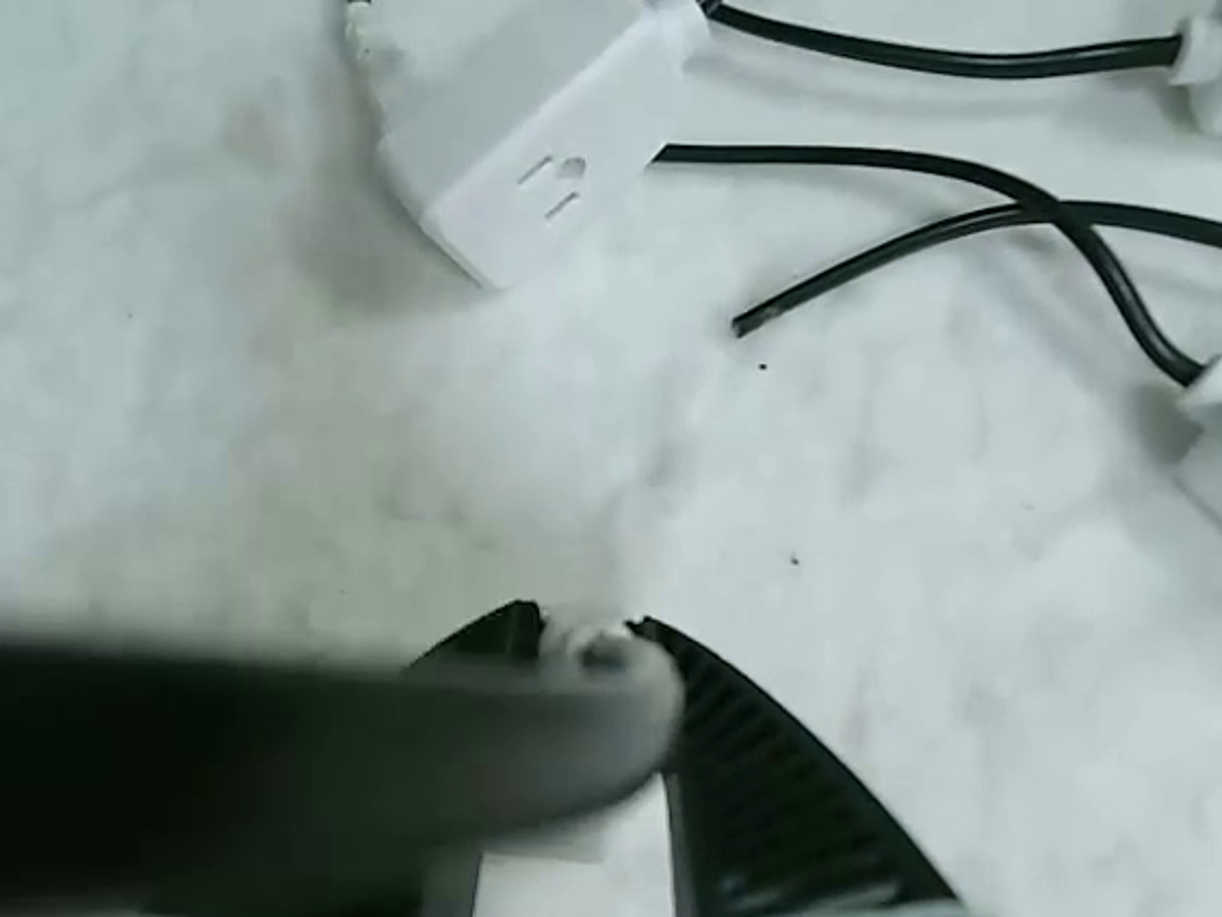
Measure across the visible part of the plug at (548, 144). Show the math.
Actual size ≈ 5.0 cm
Endpoints: (378, 144), (664, 144)
Apparent size = 664 - 378 = 286 px
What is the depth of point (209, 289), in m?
0.182
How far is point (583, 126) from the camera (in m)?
0.158
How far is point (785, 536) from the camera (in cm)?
16.9
